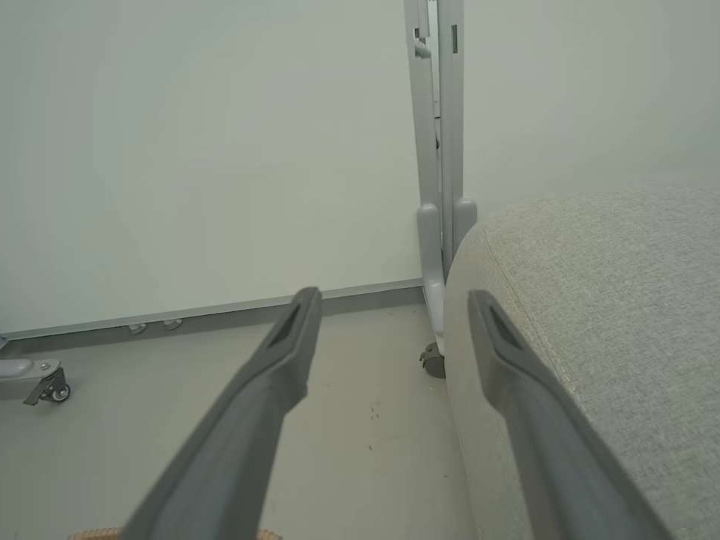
Looking at the point at <312, 73> and the point at <88, 371>, what sits nearer the lens is the point at <312, 73>.
Looking at the point at <540, 272> and the point at <592, 99>, what sits nearer the lens is the point at <540, 272>.
Looking at the point at <563, 94> and the point at <79, 399>, what sits nearer the lens is the point at <563, 94>.
The distance of the point at <540, 272> from the point at <563, 94> is about 42.2 cm.
In camera coordinates, the point at <225, 55> has a depth of 52.5 cm.
The point at <592, 99> and the point at <225, 55> sit about 55.4 cm from each other.
